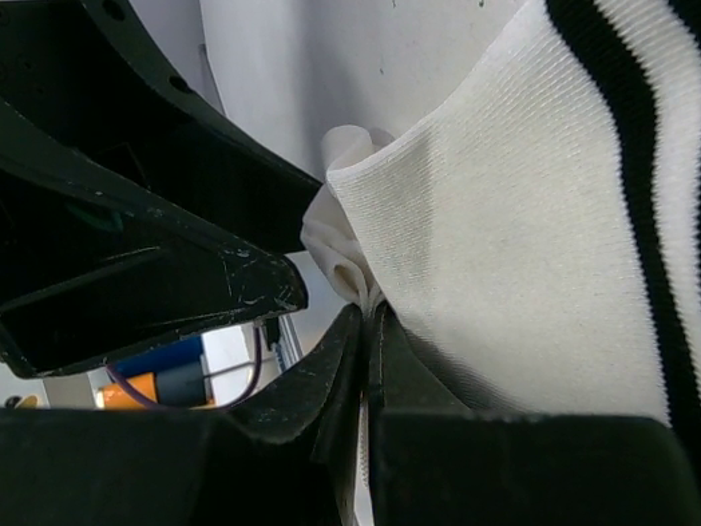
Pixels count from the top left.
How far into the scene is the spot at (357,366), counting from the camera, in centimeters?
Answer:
Roughly 9.8 cm from the viewpoint.
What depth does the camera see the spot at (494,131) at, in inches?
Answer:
I'd say 3.0 in.
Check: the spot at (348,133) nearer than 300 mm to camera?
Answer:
yep
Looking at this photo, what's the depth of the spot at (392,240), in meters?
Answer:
That's 0.119 m.
